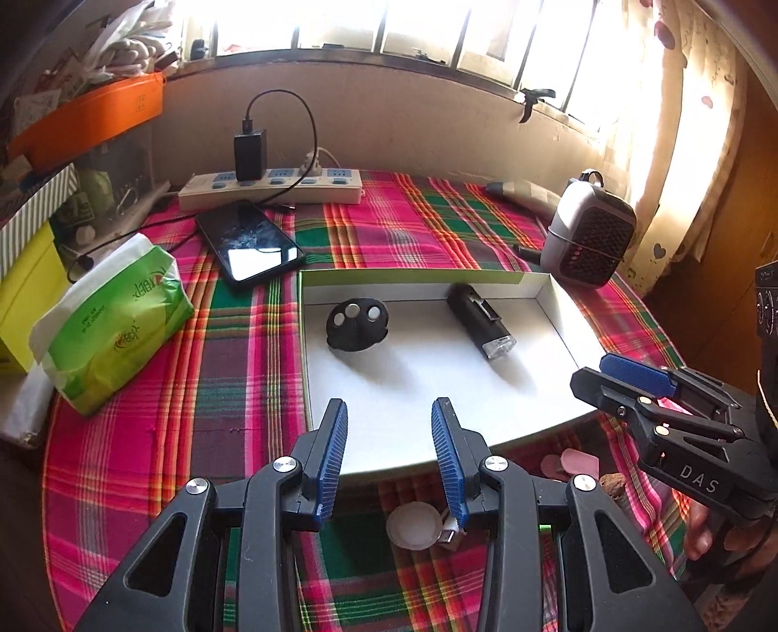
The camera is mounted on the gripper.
Would the centre of the photo get closer to the phone if the phone were nudged slightly leftward?
Answer: no
Turning the picture 90 degrees clockwise into portrait, which half would hold the phone, the bottom or top?
Answer: top
